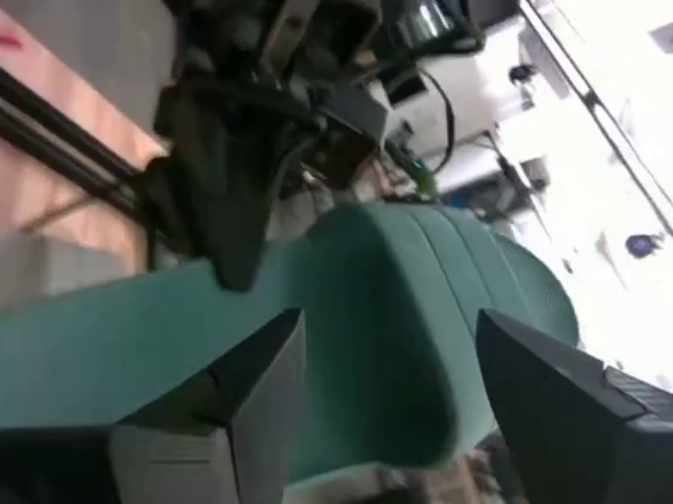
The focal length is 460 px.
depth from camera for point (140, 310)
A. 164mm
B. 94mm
A
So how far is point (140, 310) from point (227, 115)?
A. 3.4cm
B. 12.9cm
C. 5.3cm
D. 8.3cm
D
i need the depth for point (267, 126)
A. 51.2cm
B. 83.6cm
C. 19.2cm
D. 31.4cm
C
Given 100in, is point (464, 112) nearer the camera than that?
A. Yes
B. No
B
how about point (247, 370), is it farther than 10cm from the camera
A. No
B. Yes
A
